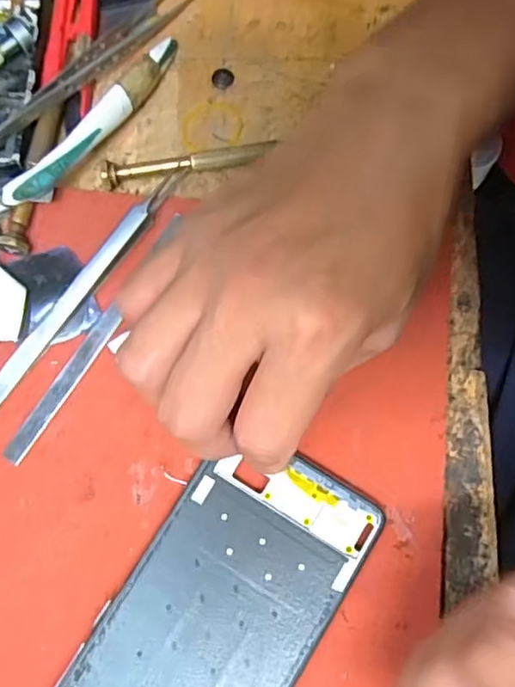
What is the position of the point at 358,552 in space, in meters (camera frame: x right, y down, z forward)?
(0.040, 0.082, 0.237)

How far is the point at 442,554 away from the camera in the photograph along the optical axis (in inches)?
9.55

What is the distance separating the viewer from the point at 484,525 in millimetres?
247

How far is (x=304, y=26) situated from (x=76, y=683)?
1.005ft

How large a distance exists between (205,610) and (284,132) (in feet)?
0.697

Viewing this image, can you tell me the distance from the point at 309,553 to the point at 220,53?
0.773ft

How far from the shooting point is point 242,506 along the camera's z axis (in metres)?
0.241

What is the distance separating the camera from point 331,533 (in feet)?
0.783

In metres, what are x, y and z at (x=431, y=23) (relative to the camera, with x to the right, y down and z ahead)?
(0.063, -0.115, 0.224)

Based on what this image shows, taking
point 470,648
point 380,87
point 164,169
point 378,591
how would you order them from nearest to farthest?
point 470,648
point 380,87
point 378,591
point 164,169

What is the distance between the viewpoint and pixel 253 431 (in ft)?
0.635

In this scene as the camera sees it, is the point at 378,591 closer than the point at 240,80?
Yes

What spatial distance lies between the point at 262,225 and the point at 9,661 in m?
0.194

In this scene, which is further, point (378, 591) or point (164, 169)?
point (164, 169)

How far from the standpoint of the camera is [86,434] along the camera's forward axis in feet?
0.847

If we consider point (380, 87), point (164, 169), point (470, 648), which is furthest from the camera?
point (164, 169)

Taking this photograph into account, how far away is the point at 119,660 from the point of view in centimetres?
22.7

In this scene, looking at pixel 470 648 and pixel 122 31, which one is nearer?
pixel 470 648

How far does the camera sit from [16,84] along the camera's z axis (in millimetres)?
293

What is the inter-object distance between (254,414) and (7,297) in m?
0.134

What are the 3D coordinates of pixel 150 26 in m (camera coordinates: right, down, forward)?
(-0.052, -0.153, 0.300)

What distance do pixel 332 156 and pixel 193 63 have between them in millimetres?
135

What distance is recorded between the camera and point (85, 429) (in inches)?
10.18
